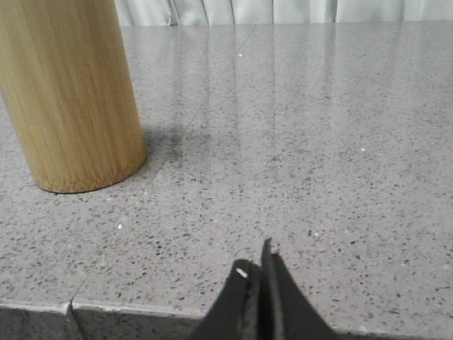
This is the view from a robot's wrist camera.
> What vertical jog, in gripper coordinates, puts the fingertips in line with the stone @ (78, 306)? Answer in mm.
It's 53 mm down.
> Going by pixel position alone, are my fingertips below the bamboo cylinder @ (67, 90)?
Yes.
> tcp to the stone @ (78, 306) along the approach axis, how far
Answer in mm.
Close to 60 mm.
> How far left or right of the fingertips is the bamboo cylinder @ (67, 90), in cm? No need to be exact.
I'd say 11 cm to the left.
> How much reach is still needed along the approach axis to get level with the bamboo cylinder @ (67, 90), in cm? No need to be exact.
Approx. 14 cm.
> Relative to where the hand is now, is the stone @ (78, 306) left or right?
Left.
